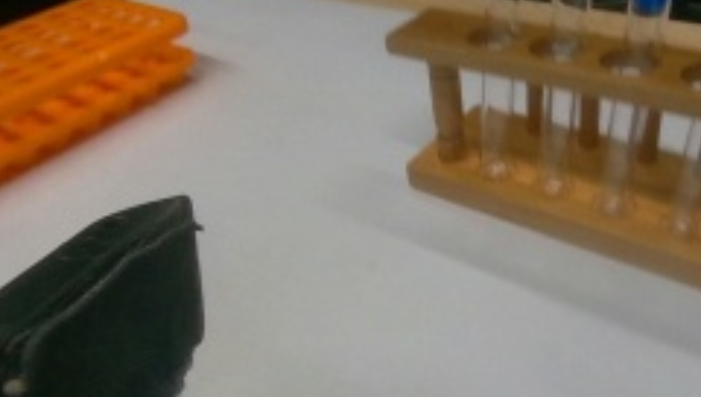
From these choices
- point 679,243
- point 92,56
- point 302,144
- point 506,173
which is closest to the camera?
point 679,243

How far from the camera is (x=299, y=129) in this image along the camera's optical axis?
39.9 centimetres

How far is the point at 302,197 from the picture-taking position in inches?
13.42

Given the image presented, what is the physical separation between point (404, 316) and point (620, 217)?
0.330 ft

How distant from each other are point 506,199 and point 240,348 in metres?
0.13

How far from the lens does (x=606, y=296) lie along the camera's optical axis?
245mm

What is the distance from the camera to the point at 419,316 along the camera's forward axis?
0.26 m

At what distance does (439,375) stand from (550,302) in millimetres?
55

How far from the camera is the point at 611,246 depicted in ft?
0.84

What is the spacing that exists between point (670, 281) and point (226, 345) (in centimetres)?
18.3

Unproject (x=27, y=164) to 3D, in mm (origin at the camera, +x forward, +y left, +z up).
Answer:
(424, 197, 21)

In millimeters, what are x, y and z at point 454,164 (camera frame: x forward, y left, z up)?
(312, -52, 17)

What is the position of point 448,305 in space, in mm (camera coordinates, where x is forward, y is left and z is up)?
(260, -41, -44)

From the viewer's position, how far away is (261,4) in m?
0.59

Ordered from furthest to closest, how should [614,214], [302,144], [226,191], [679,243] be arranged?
[302,144], [226,191], [614,214], [679,243]

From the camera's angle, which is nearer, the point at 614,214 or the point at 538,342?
the point at 538,342

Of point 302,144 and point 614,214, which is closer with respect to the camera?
point 614,214

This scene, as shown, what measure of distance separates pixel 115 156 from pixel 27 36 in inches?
5.14

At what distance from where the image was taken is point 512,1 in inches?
9.64

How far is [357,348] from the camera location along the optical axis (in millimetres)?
253

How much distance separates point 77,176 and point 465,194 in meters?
0.24

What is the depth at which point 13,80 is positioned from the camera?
413 millimetres
